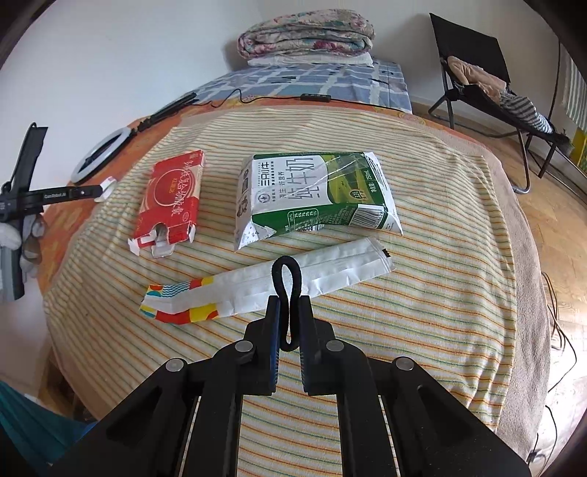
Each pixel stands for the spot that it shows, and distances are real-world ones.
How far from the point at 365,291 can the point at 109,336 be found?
0.238 meters

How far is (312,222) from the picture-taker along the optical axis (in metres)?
0.176

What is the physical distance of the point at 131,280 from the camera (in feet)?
0.610

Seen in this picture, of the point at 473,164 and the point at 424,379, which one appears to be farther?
the point at 473,164

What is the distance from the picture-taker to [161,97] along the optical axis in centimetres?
73.7

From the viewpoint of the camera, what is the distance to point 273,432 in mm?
108

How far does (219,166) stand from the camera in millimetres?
271

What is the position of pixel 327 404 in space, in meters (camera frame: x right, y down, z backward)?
(0.024, 0.102, -0.116)

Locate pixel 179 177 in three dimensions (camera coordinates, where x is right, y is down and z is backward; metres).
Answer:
(-0.129, -0.078, -0.237)

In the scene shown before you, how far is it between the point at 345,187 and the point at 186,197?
0.158m

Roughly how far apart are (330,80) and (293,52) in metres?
0.533

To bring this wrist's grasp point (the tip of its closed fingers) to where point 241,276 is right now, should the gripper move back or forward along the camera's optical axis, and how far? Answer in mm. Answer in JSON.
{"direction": "forward", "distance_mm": 33}

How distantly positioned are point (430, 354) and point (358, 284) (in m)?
0.078

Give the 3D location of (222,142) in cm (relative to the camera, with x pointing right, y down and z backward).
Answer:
(-10.1, -15.4, -30.8)

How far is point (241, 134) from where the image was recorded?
1.030 feet

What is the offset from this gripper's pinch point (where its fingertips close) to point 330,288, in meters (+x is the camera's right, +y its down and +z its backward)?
(0.028, -0.005, -0.025)

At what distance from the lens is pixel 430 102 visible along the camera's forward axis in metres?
1.122

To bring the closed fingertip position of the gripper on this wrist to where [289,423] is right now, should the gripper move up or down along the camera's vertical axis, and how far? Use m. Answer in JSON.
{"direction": "down", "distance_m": 0.079}

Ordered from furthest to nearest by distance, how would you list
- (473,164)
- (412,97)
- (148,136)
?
(412,97)
(148,136)
(473,164)

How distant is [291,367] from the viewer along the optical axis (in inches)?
5.23

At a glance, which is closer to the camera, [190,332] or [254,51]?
[190,332]

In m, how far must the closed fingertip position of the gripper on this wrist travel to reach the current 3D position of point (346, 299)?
0.049

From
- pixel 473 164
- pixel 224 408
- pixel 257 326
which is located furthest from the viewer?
pixel 473 164

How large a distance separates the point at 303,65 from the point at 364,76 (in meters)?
0.385

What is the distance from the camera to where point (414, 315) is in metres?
0.143

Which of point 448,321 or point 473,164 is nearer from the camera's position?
point 448,321

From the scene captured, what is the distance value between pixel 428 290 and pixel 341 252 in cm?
7.9
